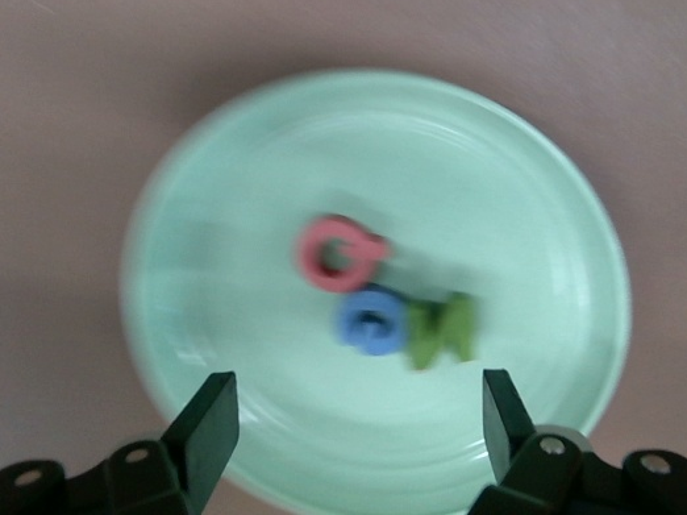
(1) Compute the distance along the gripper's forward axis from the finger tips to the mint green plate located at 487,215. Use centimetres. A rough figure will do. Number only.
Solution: 5
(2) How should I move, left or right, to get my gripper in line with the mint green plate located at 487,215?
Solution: right
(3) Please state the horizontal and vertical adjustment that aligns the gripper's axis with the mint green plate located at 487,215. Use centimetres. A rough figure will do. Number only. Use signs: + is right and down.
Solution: (5, -5)
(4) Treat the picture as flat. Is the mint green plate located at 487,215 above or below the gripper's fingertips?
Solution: above
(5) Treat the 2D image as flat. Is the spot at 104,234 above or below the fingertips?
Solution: above
